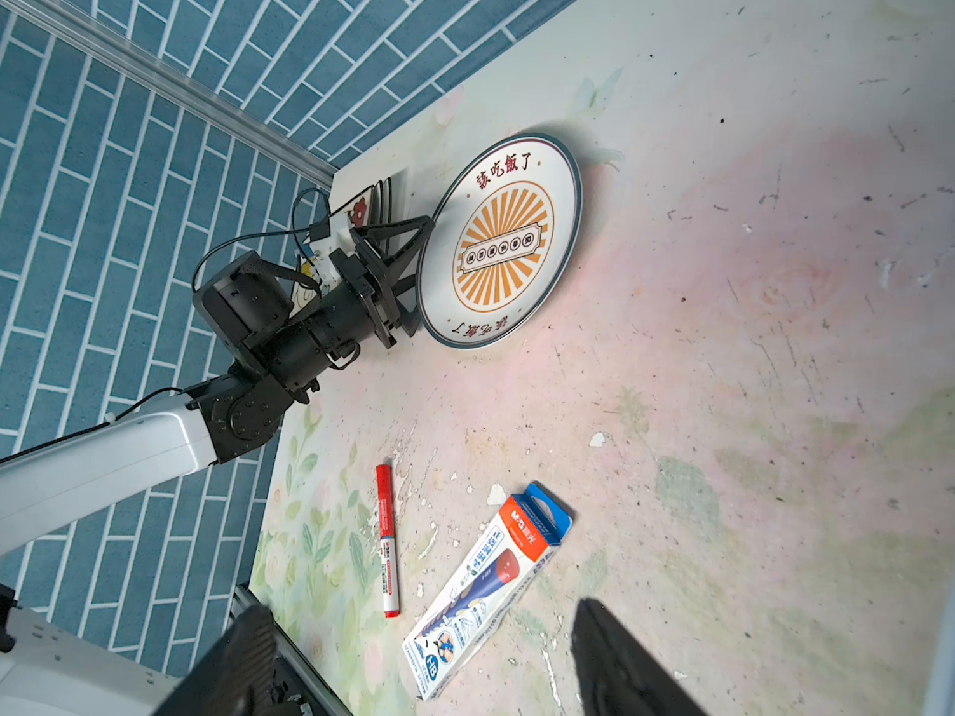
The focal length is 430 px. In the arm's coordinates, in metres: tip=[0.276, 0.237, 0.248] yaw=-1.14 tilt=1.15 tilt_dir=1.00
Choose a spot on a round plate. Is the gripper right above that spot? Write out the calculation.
Round plate: at (492, 261)
Going straight down, the gripper lands at: (740, 595)
Gap right in the image ≈ -0.136 m
Gap up in the image ≈ 0.284 m
Image right, in the arm's axes = (cos(yaw), sin(yaw)) = (cos(-1.14), sin(-1.14)) = (0.418, -0.909)
Image up, in the arm's axes = (-sin(yaw), cos(yaw)) = (0.909, 0.418)
Move = gap right * image right + gap up * image up = -0.136 * (0.418, -0.909) + 0.284 * (0.909, 0.418) = (0.201, 0.242) m
New position = tip + move = (0.276, 0.237) + (0.201, 0.242) = (0.477, 0.479) m
Length of the move = sqrt(0.201^2 + 0.242^2) = 0.315 m
Lined up (within 0.02 m)? 0.315 >= 0.02, so no
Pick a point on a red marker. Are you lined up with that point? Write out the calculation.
Red marker: at (390, 592)
Going straight down, the gripper lands at: (740, 595)
Gap right in the image ≈ -0.298 m
Gap up in the image ≈ -0.003 m
Image right, in the arm's axes = (cos(yaw), sin(yaw)) = (cos(-1.14), sin(-1.14)) = (0.418, -0.909)
Image up, in the arm's axes = (-sin(yaw), cos(yaw)) = (0.909, 0.418)
Move = gap right * image right + gap up * image up = -0.298 * (0.418, -0.909) + (-0.003) * (0.909, 0.418) = (-0.127, 0.270) m
New position = tip + move = (0.276, 0.237) + (-0.127, 0.270) = (0.149, 0.507) m
Length of the move = sqrt((-0.127)^2 + 0.270^2) = 0.298 m
Lined up (within 0.02 m)? 0.298 >= 0.02, so no
